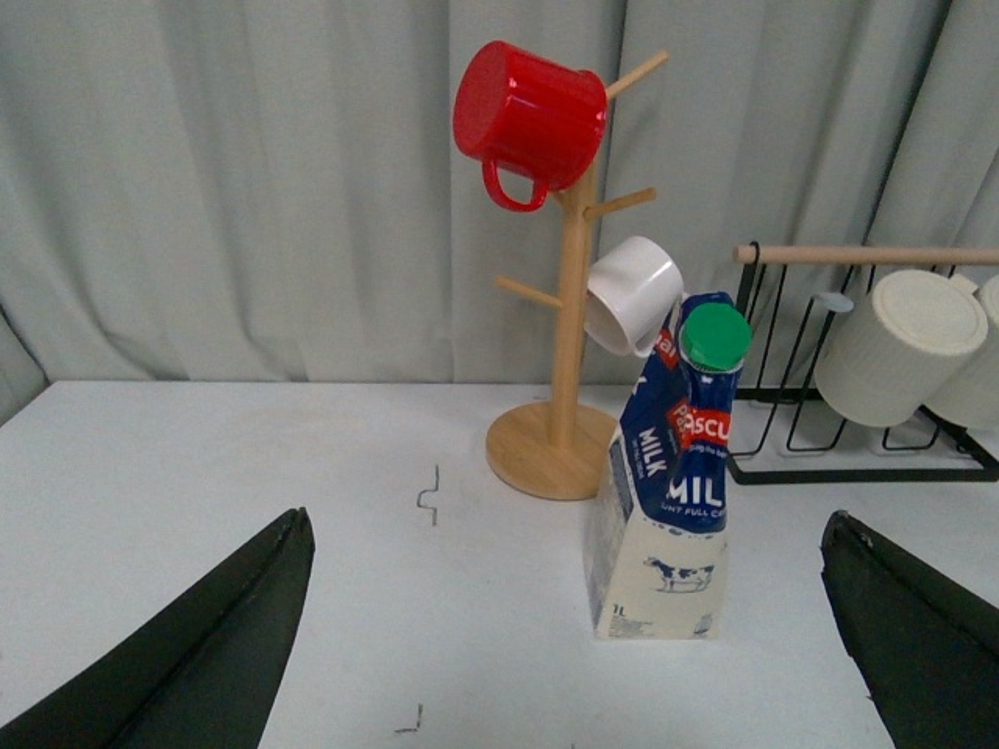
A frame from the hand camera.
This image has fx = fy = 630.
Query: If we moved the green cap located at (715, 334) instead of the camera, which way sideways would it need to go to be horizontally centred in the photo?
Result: left
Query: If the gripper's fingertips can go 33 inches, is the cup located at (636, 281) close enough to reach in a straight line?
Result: Yes.
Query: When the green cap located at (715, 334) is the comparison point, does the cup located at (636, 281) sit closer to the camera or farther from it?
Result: farther
